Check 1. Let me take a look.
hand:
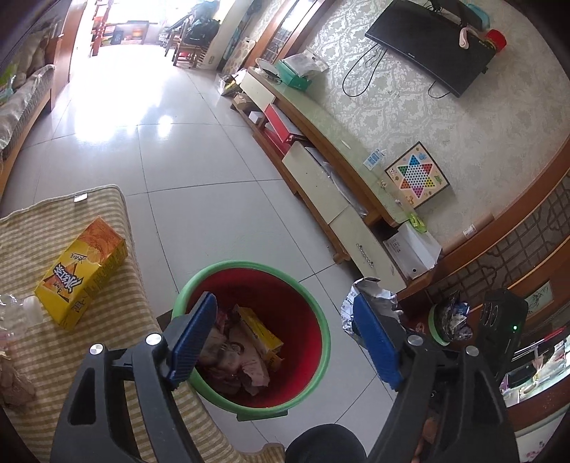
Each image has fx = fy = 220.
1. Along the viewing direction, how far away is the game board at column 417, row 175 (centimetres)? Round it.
103
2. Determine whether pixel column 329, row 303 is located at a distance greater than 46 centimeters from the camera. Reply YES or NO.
YES
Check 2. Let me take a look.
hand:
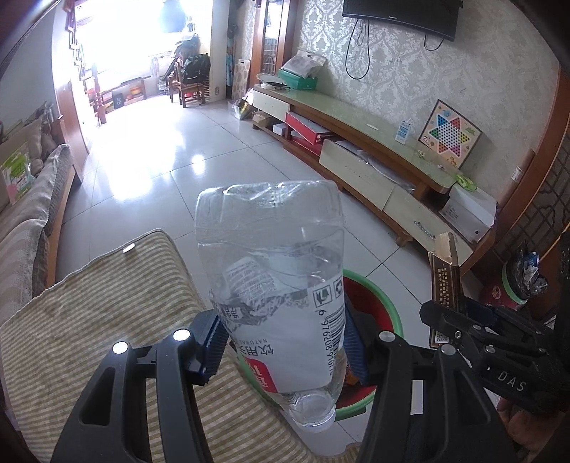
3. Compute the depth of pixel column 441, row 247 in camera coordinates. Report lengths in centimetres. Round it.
13
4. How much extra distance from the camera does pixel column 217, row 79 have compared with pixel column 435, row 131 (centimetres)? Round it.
125
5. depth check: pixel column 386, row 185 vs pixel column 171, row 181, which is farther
pixel column 171, row 181
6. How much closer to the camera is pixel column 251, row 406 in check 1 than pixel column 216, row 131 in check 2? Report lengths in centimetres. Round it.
142
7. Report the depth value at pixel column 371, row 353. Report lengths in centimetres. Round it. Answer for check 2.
7
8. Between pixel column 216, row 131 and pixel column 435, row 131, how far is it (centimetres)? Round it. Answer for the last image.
163
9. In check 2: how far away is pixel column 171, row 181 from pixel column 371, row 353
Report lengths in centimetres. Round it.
135
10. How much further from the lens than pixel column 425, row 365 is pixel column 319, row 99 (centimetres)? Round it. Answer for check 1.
133
